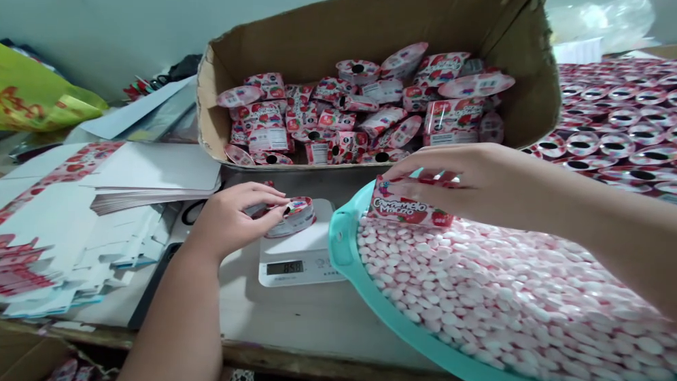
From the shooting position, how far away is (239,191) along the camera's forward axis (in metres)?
0.23

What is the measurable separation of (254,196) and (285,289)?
0.19 m

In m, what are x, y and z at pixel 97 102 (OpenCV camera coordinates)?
(-0.968, -0.475, 0.767)

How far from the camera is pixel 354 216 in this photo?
26.2cm

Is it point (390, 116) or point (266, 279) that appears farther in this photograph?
point (390, 116)

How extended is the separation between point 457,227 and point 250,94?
0.44 metres

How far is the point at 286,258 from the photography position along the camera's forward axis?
299 mm

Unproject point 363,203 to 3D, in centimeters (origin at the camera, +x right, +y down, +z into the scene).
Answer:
(3.0, 2.4, 28.1)

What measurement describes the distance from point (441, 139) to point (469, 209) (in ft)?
0.95

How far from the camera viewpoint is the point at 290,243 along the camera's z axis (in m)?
0.30

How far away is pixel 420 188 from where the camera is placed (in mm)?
198

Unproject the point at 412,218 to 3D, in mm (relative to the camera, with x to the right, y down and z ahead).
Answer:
(76, 40, 240)

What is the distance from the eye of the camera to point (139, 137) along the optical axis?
1.433ft

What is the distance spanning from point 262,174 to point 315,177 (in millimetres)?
130

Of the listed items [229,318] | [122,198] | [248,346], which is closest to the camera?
[248,346]

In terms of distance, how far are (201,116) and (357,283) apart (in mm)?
432

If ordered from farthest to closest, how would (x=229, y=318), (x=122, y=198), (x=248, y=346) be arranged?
(x=122, y=198) > (x=229, y=318) > (x=248, y=346)

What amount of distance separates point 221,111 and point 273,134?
0.426 feet

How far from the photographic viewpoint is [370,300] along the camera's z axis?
183mm

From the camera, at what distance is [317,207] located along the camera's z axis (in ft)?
1.19

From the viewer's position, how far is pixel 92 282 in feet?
0.77

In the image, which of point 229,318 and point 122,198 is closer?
point 229,318
